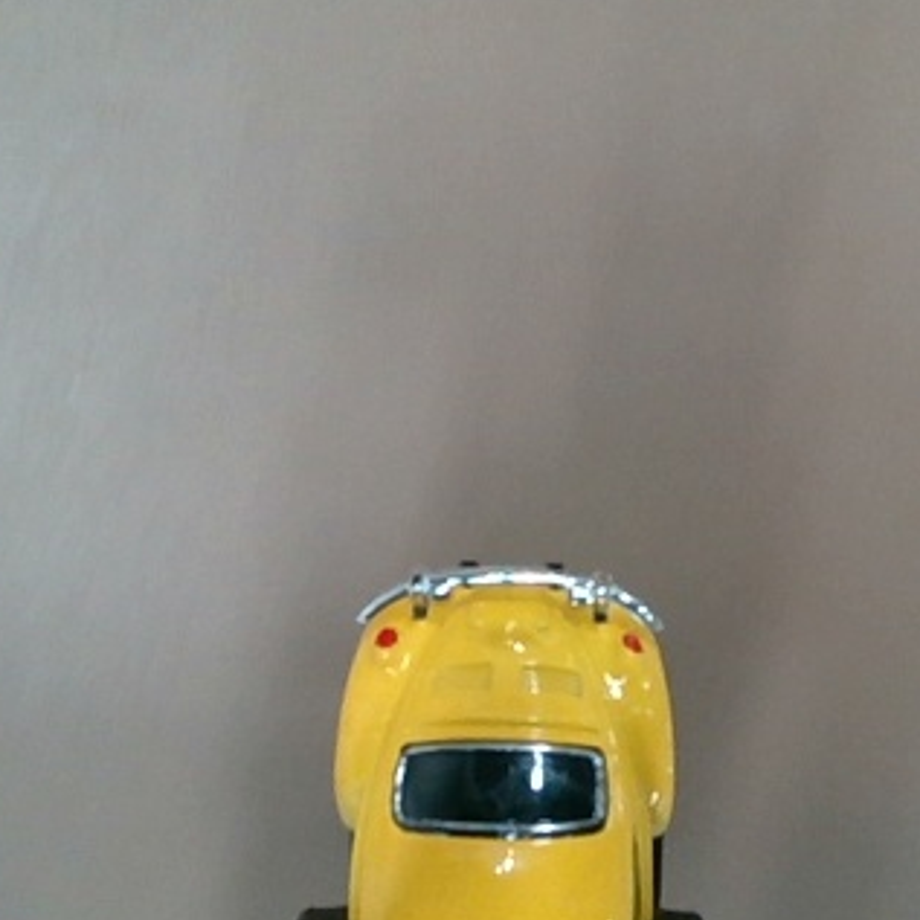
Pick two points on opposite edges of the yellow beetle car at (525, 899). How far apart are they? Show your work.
Actual size ≈ 3.9 cm
Edge pixels: (349, 899), (654, 899)
Size in pixels = 654 − 349 = 305 px
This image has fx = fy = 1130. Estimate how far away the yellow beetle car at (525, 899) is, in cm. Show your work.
Distance from the camera = focal length × actual size / size in pixels = 1130 × 3.9 / 305 = 14.4 cm
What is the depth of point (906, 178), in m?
0.309
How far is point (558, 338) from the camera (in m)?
0.290
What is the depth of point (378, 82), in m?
0.272
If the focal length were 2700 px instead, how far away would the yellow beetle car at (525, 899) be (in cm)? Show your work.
Distance from the camera = focal length × actual size / size in pixels = 2700 × 3.9 / 305 = 34.5 cm
